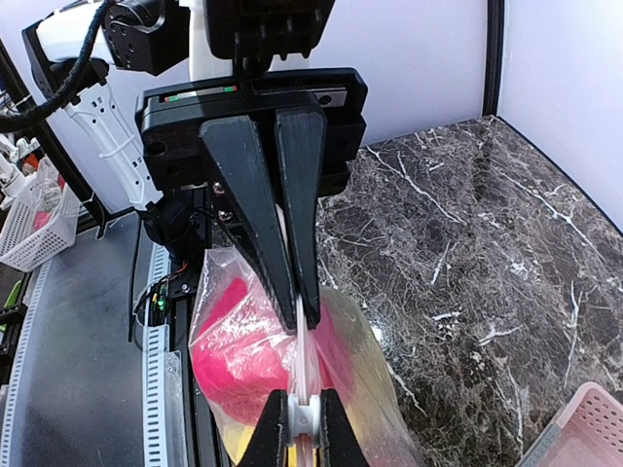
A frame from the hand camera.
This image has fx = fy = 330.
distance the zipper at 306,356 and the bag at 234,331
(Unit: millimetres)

40

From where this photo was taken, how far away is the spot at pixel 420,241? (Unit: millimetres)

500

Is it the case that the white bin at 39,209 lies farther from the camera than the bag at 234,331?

Yes.

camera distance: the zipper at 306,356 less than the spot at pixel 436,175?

Yes.

